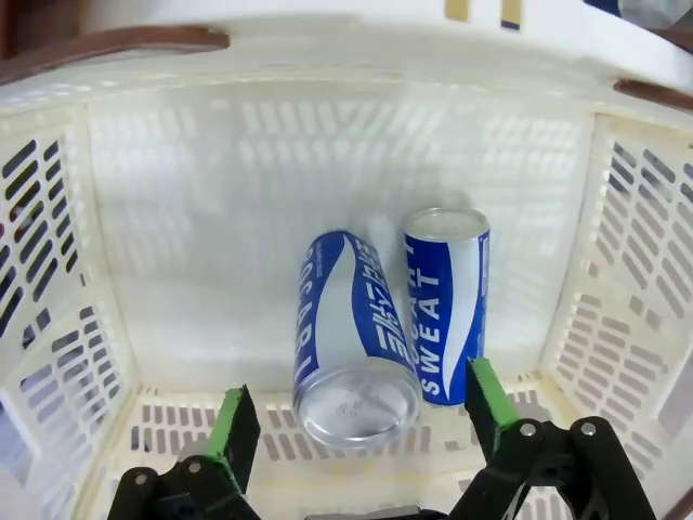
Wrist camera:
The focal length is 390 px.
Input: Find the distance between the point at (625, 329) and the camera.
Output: 22.5 cm
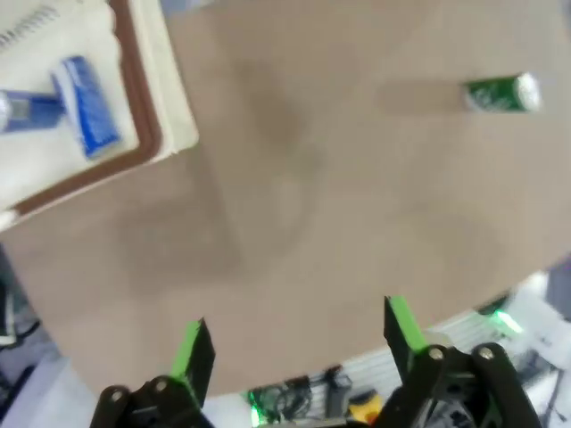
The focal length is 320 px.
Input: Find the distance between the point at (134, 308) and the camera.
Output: 39.6 cm
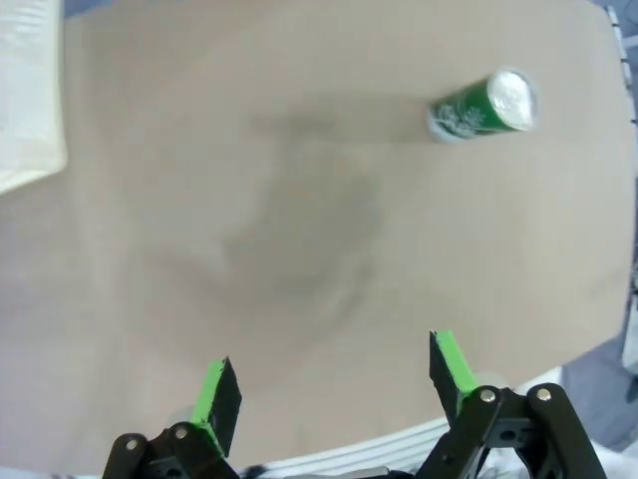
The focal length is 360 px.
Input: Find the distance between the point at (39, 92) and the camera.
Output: 25.4 cm
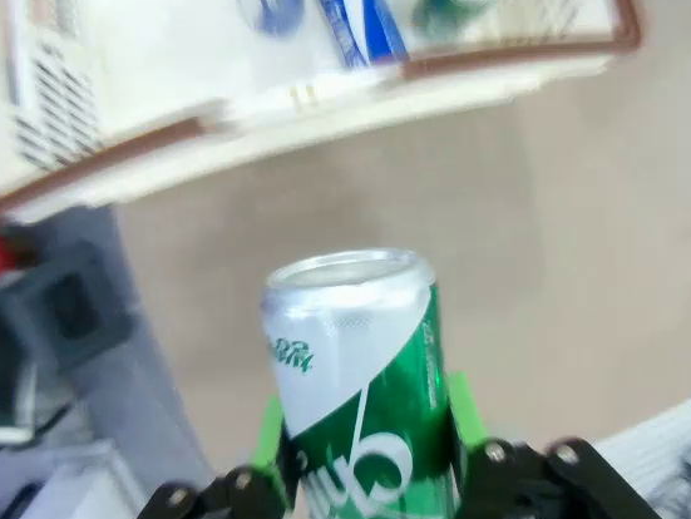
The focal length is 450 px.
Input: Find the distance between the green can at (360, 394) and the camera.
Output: 11.3 cm
